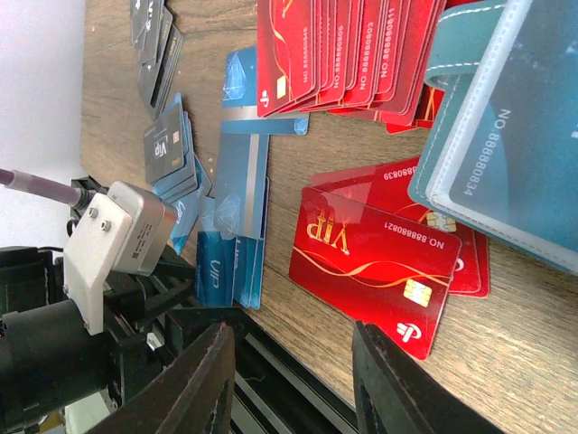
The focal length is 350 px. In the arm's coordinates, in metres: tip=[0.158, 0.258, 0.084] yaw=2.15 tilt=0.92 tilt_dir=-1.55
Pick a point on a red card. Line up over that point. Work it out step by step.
Red card: at (380, 266)
Going straight down, the gripper lands at: (423, 302)
Offset right in the image ≈ -0.019 m
Offset up in the image ≈ 0.013 m
Image right, in the arm's axes = (cos(yaw), sin(yaw)) = (cos(2.15), sin(2.15)) = (-0.547, 0.837)
Image up, in the arm's axes = (-sin(yaw), cos(yaw)) = (-0.837, -0.547)
Move = offset right × image right + offset up × image up = -0.019 × (-0.547, 0.837) + 0.013 × (-0.837, -0.547) = (0.000, -0.023) m
New position = tip + move = (0.158, 0.258) + (0.000, -0.023) = (0.158, 0.235) m
Length of the move = √(0.000² + (-0.023)²) = 0.023 m
Lined up before the move (within 0.02 m)? 0.023 ≥ 0.02, so no
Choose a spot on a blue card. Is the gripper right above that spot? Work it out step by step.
Blue card: at (241, 166)
Going straight down, the gripper lands at: (423, 302)
Offset right in the image ≈ -0.124 m
Offset up in the image ≈ 0.067 m
Image right, in the arm's axes = (cos(yaw), sin(yaw)) = (cos(2.15), sin(2.15)) = (-0.547, 0.837)
Image up, in the arm's axes = (-sin(yaw), cos(yaw)) = (-0.837, -0.547)
Move = offset right × image right + offset up × image up = -0.124 × (-0.547, 0.837) + 0.067 × (-0.837, -0.547) = (0.012, -0.140) m
New position = tip + move = (0.158, 0.258) + (0.012, -0.140) = (0.170, 0.118) m
Length of the move = √(0.012² + (-0.140)²) = 0.141 m
Lined up (within 0.02 m)? 0.141 ≥ 0.02, so no
